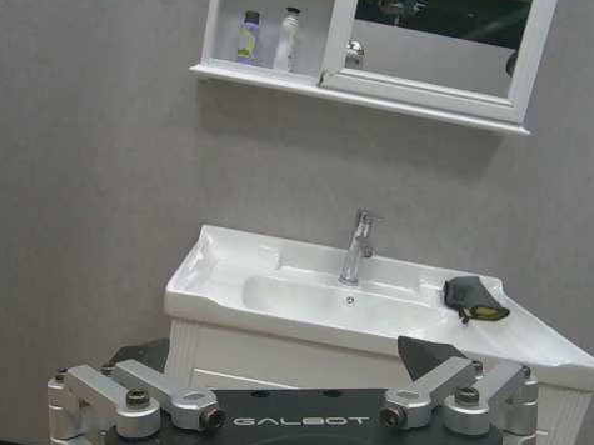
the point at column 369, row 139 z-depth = 1.27 m
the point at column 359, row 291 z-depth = 1.22 m
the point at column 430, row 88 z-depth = 1.18 m
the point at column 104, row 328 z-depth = 1.33 m
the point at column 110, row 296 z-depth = 1.31 m
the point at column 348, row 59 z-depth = 1.16 m
